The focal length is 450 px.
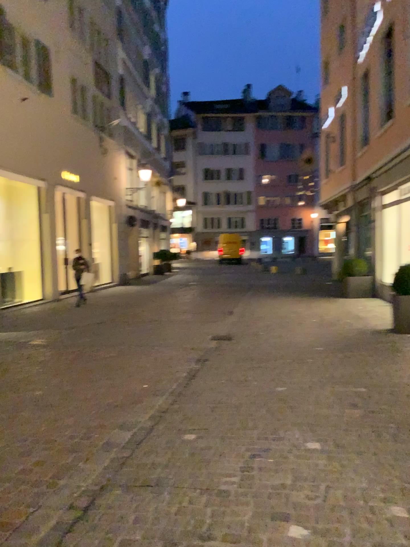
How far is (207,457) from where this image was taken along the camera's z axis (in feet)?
9.74

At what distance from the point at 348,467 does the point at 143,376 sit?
8.86 feet

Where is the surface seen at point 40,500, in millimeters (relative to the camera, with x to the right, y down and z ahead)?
(-911, 1294, 2521)

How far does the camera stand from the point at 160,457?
3.01 meters

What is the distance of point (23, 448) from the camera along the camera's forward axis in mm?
3164

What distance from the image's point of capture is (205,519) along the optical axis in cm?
226

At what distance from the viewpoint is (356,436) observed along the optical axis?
3.16 m

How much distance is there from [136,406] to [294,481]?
71.0 inches

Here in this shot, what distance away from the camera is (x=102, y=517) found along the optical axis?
233cm

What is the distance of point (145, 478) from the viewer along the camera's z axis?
2723mm

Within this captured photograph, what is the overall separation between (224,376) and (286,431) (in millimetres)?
1597

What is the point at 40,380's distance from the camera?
474 cm

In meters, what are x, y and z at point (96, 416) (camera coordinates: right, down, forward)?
(-0.90, 1.24, 3.76)

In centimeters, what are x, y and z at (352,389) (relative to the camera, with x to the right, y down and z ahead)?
(136, 111, 414)

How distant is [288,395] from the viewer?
4105 millimetres
